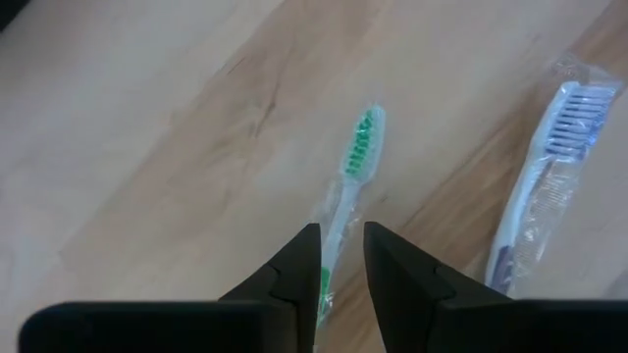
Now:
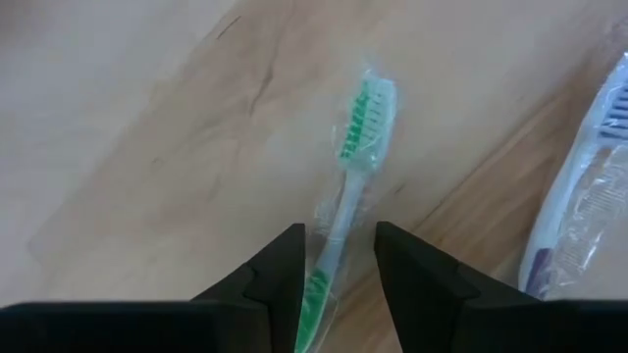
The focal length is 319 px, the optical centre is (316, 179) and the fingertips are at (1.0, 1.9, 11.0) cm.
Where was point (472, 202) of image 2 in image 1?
[447, 208]
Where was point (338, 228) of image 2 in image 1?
[334, 232]
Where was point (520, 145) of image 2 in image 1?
[484, 161]
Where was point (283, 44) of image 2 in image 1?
[284, 78]
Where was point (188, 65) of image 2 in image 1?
[201, 95]
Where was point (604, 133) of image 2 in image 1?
[548, 150]
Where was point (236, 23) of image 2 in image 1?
[244, 61]
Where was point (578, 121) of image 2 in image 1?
[528, 140]
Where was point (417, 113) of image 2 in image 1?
[403, 133]
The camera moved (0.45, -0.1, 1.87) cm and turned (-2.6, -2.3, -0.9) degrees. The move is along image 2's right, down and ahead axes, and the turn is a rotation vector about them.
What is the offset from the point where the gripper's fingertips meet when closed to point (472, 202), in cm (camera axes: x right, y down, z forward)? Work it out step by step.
Match in image 1: (447, 208)
Lens distortion: small
Corrected for the turn = (447, 208) rotated by (2.6, 2.3, 0.9) degrees = (461, 196)
Parallax in x = 461 - 472 = -11 px
Pixels from centre = 461 - 316 = 145 px
Depth = (focal length × move right - pixels from centre × move ahead) / parallax = (319 × 0.45 - 145 × 1.87) / (-11) = (143.55 - 271.15) / (-11) = -127.6 / (-11) = 11.6 cm
Right of the camera = (x - centre x) × depth / focal length = (472 - 316) × 11.6 / 319 = 5.7 cm
Down from the camera = (y - centre y) × depth / focal length = (202 - 179) × 11.6 / 319 = 0.8 cm
Offset = (right, down, depth) - fingertips = (5.7, 0.8, 11.6) - (1.0, 1.9, 11.0) = (4.7, -1.1, 0.6) cm
Between the fingers? maybe
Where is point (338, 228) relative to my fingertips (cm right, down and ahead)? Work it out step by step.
Match in image 1: (334, 232)
Lens distortion: small
Corrected for the turn = (334, 232) rotated by (2.6, 2.3, 0.9) degrees = (346, 218)
Parallax in y = 218 - 228 = -10 px
Pixels from centre = 218 - 179 = 39 px
Depth = (focal length × move down - pixels from centre × move ahead) / parallax = (319 × (-0.1) - 39 × 1.87) / (-10) = (-31.9 - 72.93) / (-10) = -104.83 / (-10) = 10.5 cm
Right of the camera = (x - centre x) × depth / focal length = (338 - 316) × 10.5 / 319 = 0.7 cm
Down from the camera = (y - centre y) × depth / focal length = (228 - 179) × 10.5 / 319 = 1.6 cm
Offset = (right, down, depth) - fingertips = (0.7, 1.6, 10.5) - (1.0, 1.9, 11.0) = (-0.3, -0.3, -0.5) cm
Between the fingers? yes
